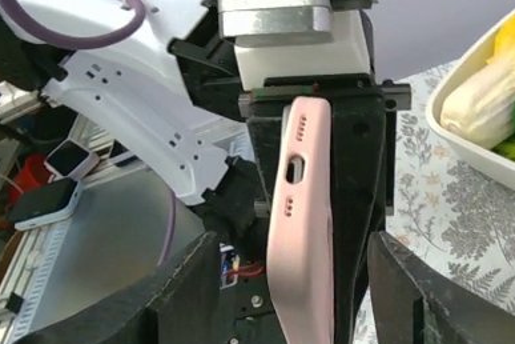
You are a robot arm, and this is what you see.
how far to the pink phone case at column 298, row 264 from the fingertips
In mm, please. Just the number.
6
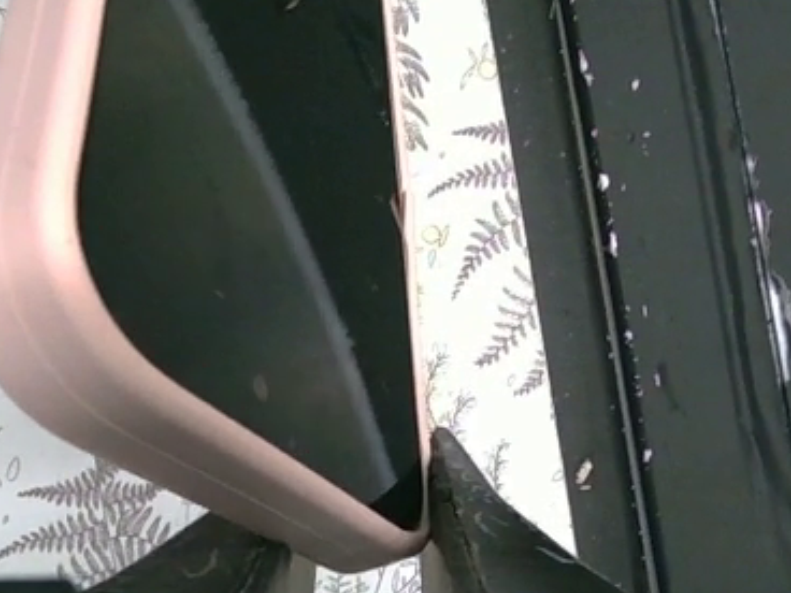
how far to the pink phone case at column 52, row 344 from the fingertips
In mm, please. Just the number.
87
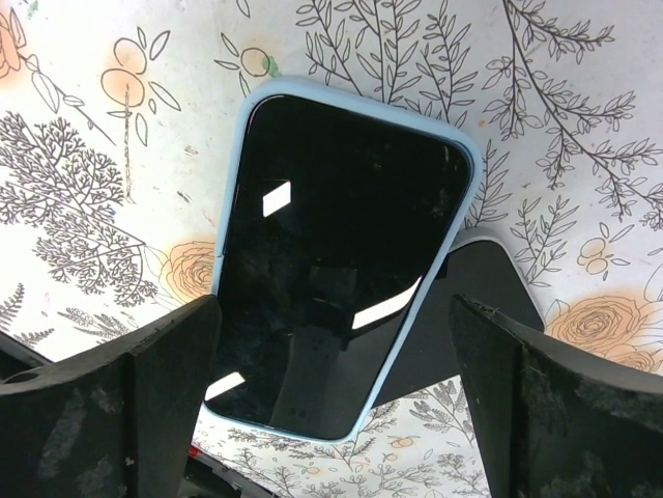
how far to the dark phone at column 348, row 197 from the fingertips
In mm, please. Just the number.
42
